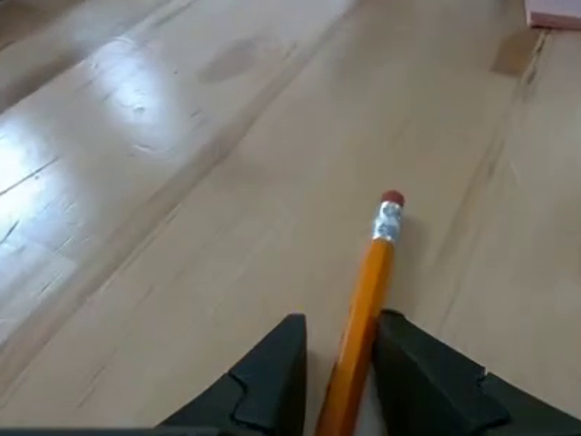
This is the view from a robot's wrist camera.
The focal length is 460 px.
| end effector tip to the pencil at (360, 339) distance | 1 centimetre. |
